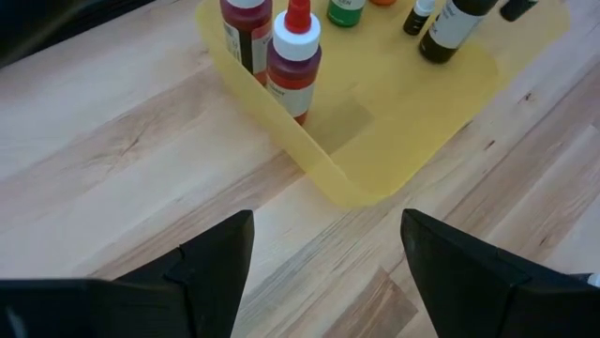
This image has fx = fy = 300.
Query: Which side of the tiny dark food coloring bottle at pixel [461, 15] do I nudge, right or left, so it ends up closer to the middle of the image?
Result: right
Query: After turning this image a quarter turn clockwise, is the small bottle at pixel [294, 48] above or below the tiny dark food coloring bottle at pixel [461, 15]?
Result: above
